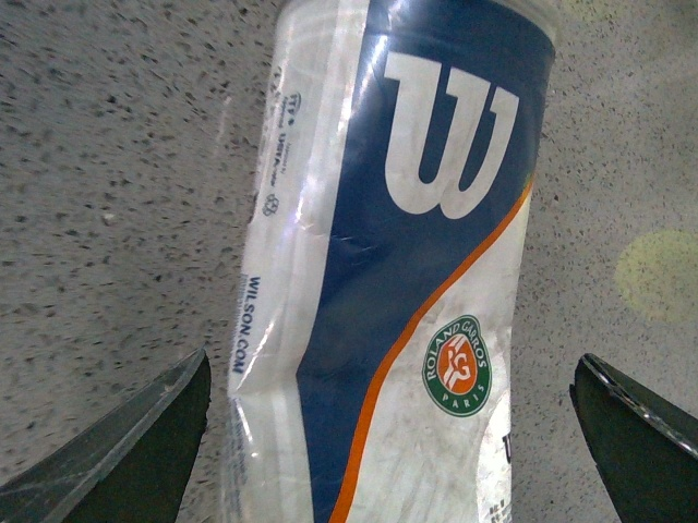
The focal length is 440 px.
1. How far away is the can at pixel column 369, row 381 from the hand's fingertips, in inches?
0.2
